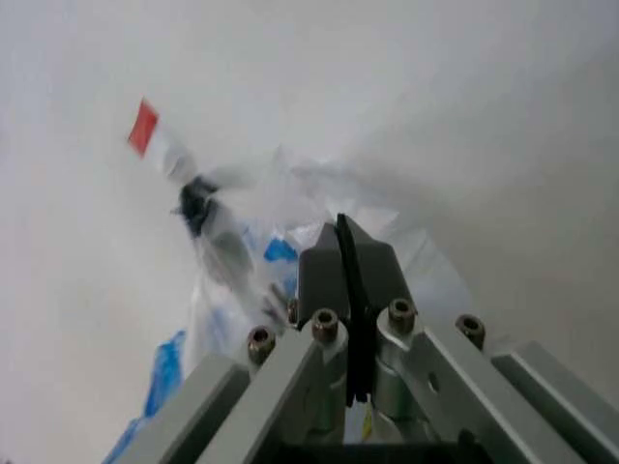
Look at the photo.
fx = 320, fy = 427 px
is point (32,311) behind point (433,145) depth-wise
Return a boolean. true
is point (64,275) behind point (471,260) depth-wise
Return a boolean. true
is point (57,339) behind point (242,120) depth-wise
Return a boolean. true
Distance of point (71,287) from the lens? Tell me briefly. Estimated at 0.508 metres.
What's the 3D distance point (64,275) to point (71,287)? Tell me briefly. Close to 0.017 metres.
What is the Euclidean distance between point (433,145) and point (32,311)? Tell me briefly. Just about 0.675 metres.
Give an estimate of the distance between point (242,120) and point (57,339). Tell me briefly. The distance is about 0.486 metres.
